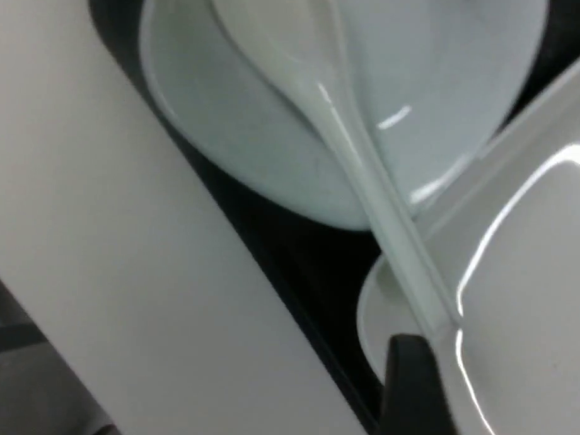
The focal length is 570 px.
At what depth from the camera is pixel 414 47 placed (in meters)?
0.210

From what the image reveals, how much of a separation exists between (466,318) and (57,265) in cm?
18.2

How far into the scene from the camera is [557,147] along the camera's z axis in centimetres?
22.0

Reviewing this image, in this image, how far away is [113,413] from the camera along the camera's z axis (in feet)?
0.892

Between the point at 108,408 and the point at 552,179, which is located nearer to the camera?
the point at 552,179

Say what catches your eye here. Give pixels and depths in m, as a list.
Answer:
- plate (557, 246): 0.226 m

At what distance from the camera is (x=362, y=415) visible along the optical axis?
24.7 centimetres

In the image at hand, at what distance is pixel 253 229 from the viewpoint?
0.241 meters

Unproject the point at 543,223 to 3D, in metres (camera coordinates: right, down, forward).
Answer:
(0.101, 0.002, 0.226)

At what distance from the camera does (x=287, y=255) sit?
24.0 centimetres

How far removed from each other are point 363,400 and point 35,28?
0.209 meters

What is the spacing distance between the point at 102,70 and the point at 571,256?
0.206 metres

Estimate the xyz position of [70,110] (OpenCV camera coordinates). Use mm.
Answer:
(-93, -45, 249)

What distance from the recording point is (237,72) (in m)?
0.221

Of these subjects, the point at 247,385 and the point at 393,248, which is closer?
the point at 393,248

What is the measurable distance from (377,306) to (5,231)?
17.0 cm

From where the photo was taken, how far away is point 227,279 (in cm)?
25.2
